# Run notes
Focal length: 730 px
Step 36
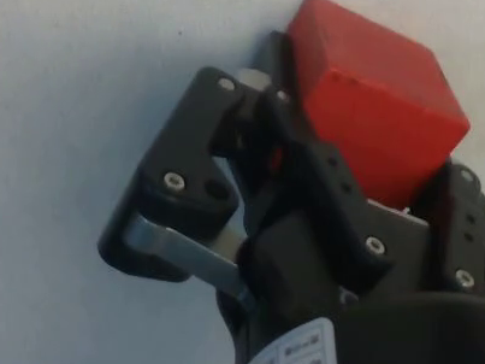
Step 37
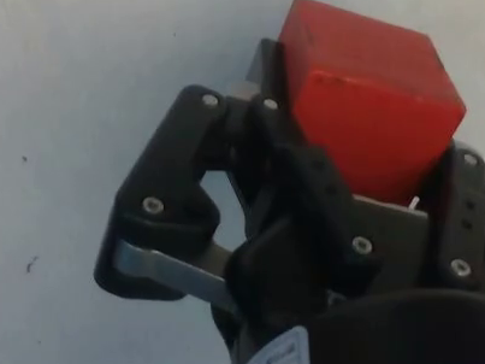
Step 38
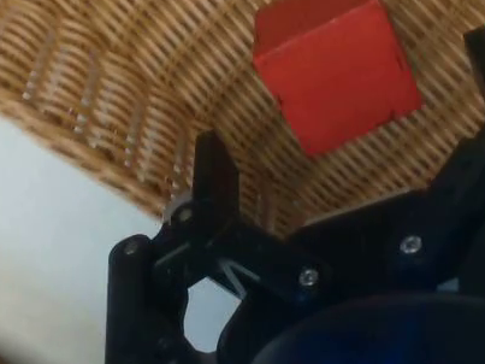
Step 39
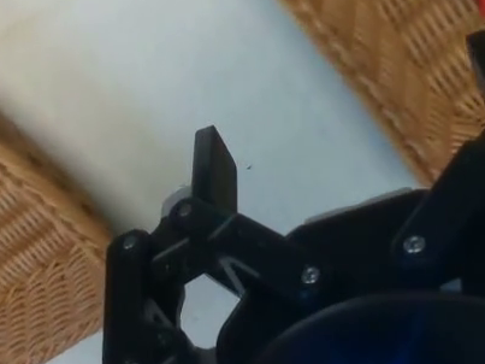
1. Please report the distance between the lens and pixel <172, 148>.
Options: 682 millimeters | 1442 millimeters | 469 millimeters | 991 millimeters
469 millimeters
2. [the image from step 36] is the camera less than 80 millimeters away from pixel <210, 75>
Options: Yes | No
No
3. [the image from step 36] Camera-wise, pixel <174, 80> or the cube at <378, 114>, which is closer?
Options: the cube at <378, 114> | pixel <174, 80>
the cube at <378, 114>
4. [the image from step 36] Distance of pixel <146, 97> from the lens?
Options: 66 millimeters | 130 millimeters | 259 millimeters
259 millimeters
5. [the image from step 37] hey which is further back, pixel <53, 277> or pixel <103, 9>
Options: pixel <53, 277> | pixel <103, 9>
pixel <53, 277>
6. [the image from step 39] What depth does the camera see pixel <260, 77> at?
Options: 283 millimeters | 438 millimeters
438 millimeters
